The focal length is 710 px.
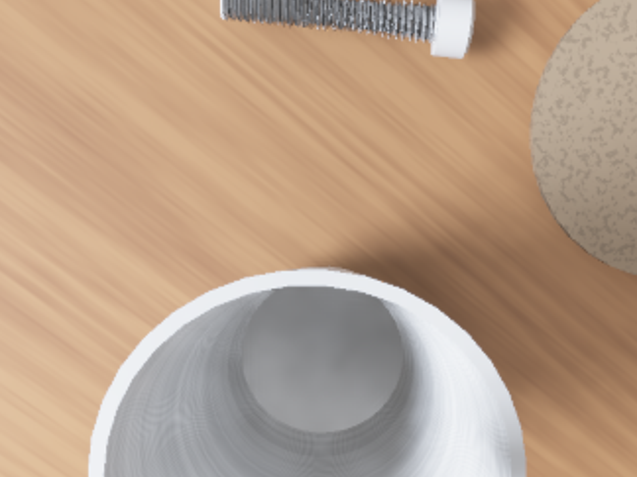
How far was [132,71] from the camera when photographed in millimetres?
239

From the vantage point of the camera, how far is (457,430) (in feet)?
0.575

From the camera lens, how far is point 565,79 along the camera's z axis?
0.231 metres

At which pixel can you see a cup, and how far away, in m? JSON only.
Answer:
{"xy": [309, 438], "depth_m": 0.239}

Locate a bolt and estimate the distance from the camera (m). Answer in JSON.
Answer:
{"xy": [315, 10], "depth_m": 0.222}

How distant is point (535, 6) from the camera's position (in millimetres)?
233

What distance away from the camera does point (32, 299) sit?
0.247m

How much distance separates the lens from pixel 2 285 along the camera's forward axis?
0.247m

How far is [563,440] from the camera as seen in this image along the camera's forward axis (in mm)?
245
